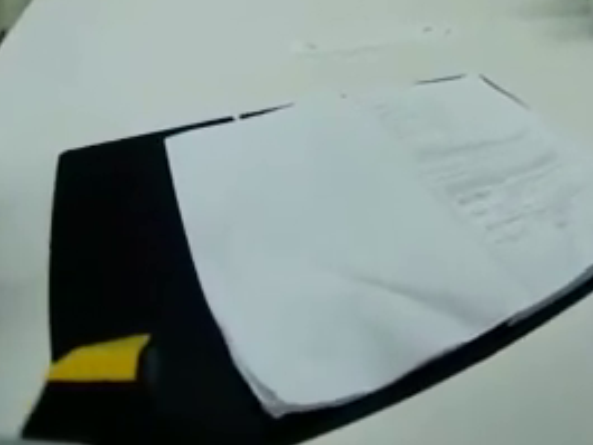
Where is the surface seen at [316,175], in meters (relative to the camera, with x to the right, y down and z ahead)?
(0.016, -0.038, 0.378)

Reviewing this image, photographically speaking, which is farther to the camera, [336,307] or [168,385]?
[336,307]

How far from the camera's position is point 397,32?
644 millimetres

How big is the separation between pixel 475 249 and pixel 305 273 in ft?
0.38

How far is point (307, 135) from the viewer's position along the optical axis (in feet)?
1.39

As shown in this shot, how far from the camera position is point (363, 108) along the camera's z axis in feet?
1.48

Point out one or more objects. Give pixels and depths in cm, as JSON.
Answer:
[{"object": "folder", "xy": [117, 258], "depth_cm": 32.2}]

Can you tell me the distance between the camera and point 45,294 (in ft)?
0.97

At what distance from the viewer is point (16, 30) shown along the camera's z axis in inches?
27.65

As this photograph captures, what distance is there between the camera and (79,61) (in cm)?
57.8

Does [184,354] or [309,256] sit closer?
[184,354]

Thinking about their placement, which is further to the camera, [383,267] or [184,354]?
[383,267]

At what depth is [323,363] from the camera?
256 mm

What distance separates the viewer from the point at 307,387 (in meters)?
0.24

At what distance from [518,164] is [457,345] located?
0.20 meters

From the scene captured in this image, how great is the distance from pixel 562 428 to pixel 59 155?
455 mm

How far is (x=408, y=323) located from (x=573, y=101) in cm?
39.5

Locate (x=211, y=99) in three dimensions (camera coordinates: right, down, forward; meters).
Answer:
(-0.095, -0.127, 0.490)
